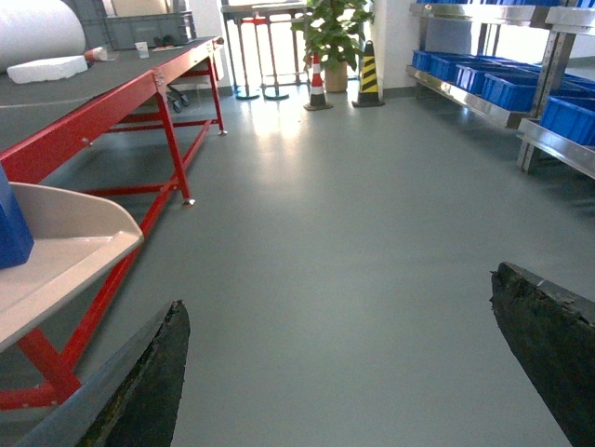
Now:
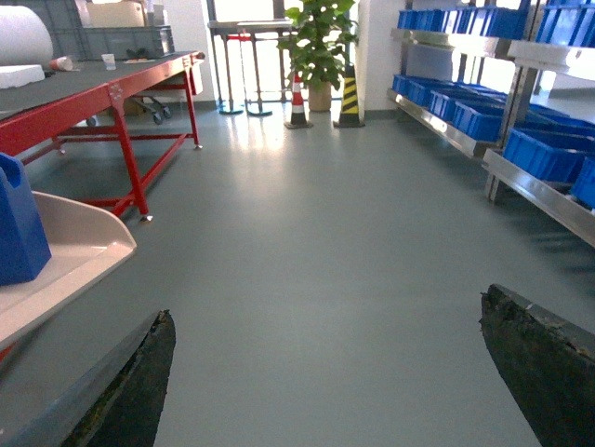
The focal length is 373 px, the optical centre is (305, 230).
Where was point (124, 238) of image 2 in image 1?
moved
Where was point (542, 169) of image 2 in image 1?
[584, 134]
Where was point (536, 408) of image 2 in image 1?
on the gripper
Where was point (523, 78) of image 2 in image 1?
[560, 45]
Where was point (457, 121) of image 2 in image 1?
[487, 93]
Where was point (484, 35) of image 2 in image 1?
[518, 4]
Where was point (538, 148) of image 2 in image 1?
[580, 114]
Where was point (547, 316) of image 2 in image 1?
on the gripper
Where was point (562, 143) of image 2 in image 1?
out of view
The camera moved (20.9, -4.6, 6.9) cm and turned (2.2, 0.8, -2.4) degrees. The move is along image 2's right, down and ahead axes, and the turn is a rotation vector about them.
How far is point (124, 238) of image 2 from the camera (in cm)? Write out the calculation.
In image 1: it moved, so can't triangulate
Depth by eye ≈ 32.1 cm
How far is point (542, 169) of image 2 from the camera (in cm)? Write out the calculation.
In image 1: (584, 134)
Lens distortion: small
With the camera's turn undone = (584, 134) rotated by (-2.2, -0.8, 2.4) degrees = (577, 161)
Shift in x = 577 - 542 = 35 px
Pixels from centre = 577 - 305 = 272 px
Depth = (focal length · move right - pixels from centre · move ahead) / shift = (373 · 20.9 - 272 · 6.9) / 35 = (7795.7 - 1876.8) / 35 = 5918.9 / 35 = 169.1 cm
